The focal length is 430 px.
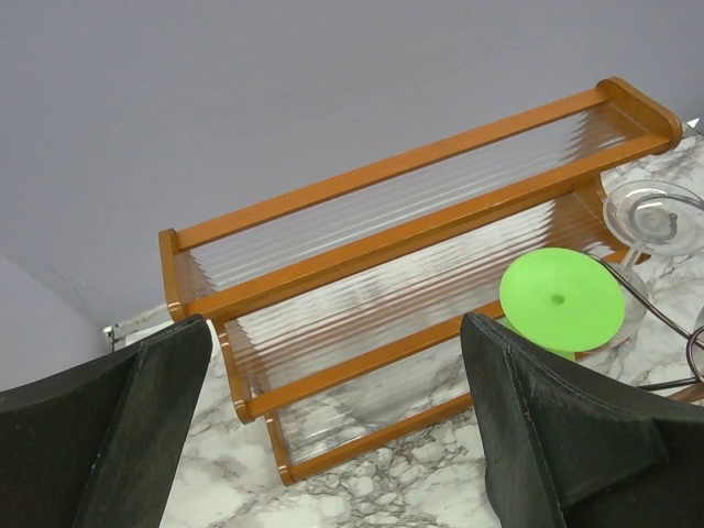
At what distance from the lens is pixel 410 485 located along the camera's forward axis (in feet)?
1.724

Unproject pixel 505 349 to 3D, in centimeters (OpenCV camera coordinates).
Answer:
(3.8, 2.0, 10.9)

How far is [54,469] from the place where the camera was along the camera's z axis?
0.072 m

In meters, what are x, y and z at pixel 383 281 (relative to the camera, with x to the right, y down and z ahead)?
(0.044, 0.018, 0.702)

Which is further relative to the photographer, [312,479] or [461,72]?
[461,72]

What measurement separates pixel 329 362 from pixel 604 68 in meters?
0.621

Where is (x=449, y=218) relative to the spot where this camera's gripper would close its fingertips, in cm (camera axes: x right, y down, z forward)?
(9.0, -6.4, 23.3)

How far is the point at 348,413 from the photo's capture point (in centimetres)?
58.6

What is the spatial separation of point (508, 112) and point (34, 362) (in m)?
0.755

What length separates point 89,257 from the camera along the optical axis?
615mm

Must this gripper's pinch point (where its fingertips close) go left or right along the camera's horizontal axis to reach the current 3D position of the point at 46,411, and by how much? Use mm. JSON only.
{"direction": "left", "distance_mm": 44}

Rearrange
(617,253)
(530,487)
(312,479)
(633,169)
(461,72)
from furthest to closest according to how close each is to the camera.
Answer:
(633,169)
(461,72)
(312,479)
(617,253)
(530,487)

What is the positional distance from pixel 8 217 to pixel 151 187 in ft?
0.558

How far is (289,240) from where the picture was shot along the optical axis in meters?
0.417

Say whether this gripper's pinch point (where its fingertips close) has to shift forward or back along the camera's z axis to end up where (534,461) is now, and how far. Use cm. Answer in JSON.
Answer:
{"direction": "back", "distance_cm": 5.7}

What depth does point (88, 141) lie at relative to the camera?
0.492 metres

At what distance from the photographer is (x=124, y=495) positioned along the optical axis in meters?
0.093

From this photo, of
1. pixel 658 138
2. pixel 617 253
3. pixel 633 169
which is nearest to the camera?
pixel 658 138

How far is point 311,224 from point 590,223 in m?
0.371

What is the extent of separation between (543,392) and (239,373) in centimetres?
41.2

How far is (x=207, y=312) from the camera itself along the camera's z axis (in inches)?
14.44

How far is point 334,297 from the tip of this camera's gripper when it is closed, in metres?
0.547

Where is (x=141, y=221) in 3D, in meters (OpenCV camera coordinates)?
(-0.300, -0.067, 0.600)

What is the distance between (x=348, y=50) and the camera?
0.515 m

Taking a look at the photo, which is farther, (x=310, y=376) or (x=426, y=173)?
(x=310, y=376)

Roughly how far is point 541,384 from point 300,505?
52.5 cm

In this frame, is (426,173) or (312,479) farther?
(312,479)
